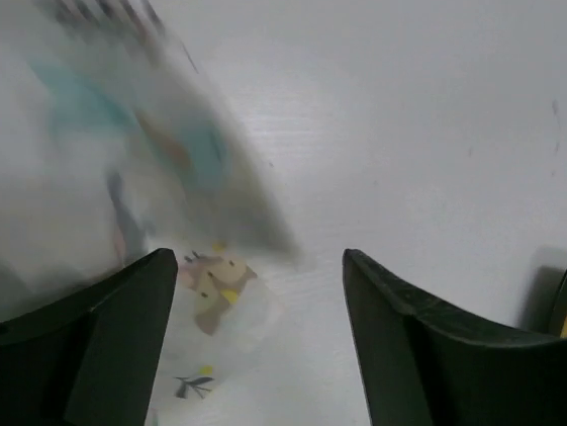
1. From the camera's point of view, which is nearer: point (492,218) or point (82,399)?
point (82,399)
2. Find how much deeper point (477,28) is than point (42,418) in this image.
23.6 cm
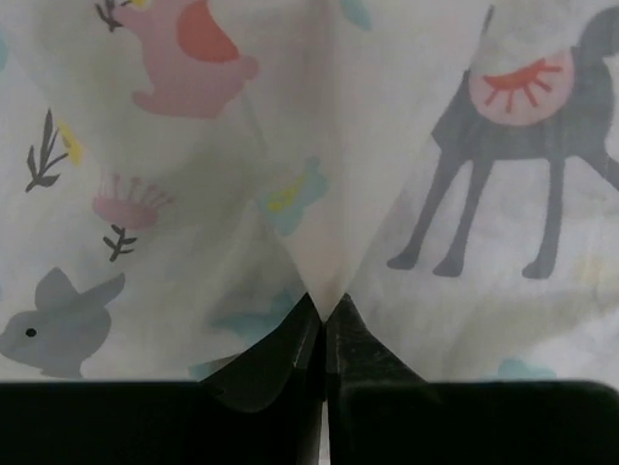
3. From the camera's point of view, which is nearer: point (568,130) or point (213,219)?
point (568,130)
4. Find how much deeper point (20,377) is than point (267,173) in this image.
2.9 cm
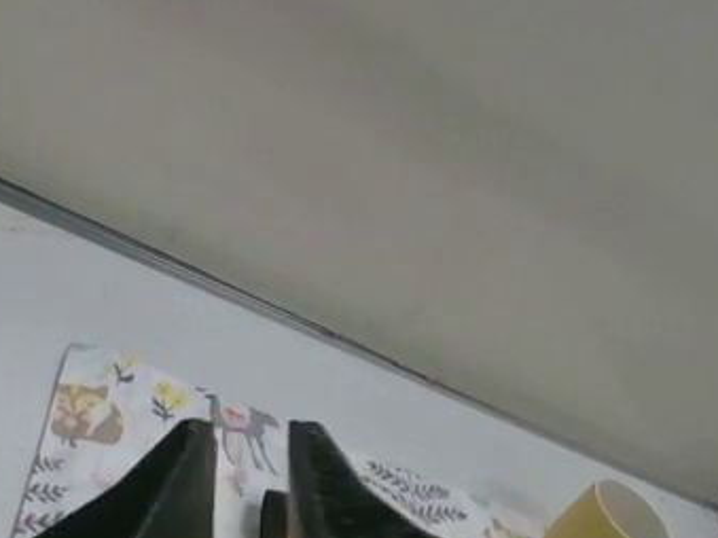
5. Find how much deeper point (505,231) is than point (630,528) in this image.
12.2 cm
